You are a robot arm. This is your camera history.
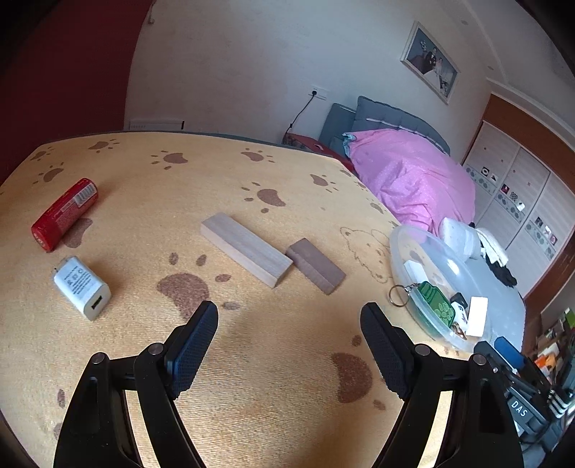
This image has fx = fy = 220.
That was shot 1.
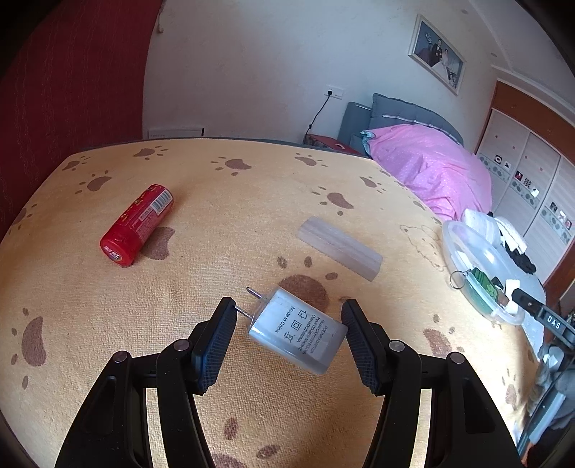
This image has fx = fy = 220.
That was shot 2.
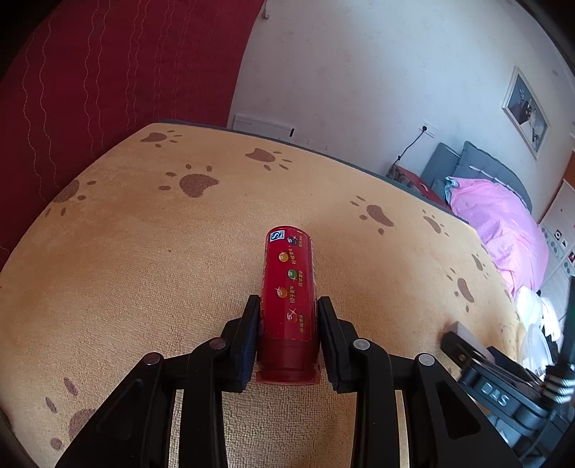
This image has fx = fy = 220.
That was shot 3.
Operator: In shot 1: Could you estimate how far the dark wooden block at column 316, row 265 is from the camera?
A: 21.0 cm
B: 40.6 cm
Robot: A
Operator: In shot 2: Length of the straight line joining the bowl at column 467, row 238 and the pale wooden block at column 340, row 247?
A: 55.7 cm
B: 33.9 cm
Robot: B
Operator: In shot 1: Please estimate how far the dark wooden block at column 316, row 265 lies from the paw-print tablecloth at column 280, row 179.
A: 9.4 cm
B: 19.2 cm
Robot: B
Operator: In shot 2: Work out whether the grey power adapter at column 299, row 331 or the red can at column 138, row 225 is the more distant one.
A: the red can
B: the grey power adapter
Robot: A
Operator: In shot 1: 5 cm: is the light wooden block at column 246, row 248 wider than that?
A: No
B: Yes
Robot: A
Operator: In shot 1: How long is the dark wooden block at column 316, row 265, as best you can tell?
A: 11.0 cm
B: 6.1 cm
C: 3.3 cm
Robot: B
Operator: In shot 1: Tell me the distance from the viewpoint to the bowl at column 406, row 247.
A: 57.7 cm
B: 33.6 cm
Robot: B
